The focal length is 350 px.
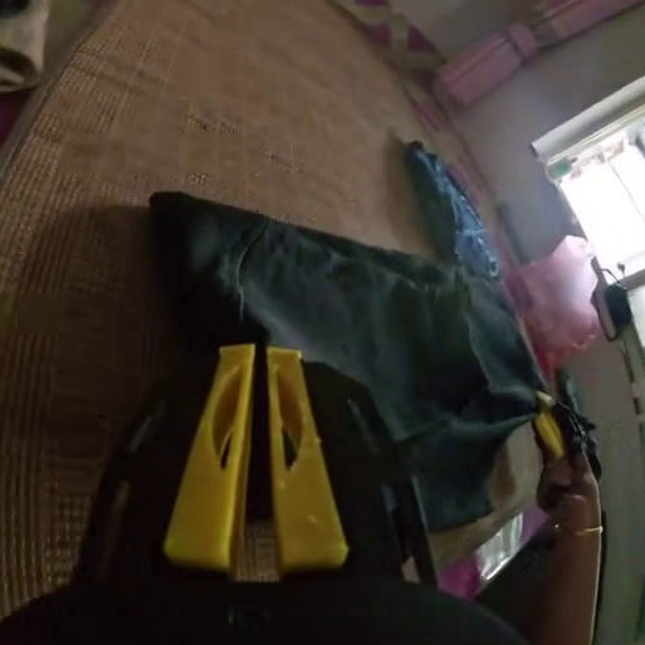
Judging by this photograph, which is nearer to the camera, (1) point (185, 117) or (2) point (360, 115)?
(1) point (185, 117)

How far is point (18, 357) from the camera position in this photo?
170 millimetres

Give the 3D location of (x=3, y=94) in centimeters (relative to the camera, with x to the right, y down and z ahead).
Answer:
(-29.2, -22.9, 20.7)

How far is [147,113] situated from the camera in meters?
0.323

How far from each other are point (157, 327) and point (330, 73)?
0.879m

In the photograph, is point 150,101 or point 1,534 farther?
point 150,101

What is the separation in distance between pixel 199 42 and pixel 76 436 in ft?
1.980

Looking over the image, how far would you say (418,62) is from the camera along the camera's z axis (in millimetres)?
2064

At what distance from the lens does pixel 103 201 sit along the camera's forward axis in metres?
0.252

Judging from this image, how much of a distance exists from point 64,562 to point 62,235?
0.756 ft

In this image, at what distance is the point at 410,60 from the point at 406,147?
1767 mm

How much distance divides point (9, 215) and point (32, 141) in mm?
83

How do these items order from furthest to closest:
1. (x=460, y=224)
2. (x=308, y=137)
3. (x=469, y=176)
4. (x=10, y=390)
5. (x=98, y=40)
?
(x=469, y=176) → (x=460, y=224) → (x=308, y=137) → (x=98, y=40) → (x=10, y=390)

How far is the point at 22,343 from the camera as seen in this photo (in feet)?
0.574

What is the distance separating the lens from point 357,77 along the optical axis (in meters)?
0.987

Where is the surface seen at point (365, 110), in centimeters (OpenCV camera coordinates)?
(12.9, -56.3, 85.8)

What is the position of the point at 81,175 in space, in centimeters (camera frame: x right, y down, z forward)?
(-20.1, -13.0, 24.3)

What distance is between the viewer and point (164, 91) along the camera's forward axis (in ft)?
1.162

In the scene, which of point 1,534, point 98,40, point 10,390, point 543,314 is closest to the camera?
point 1,534

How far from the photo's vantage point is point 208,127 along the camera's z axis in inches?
15.13

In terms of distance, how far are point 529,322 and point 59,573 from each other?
148.1 centimetres

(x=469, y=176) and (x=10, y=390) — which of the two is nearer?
(x=10, y=390)

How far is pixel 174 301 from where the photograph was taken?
27.0 centimetres
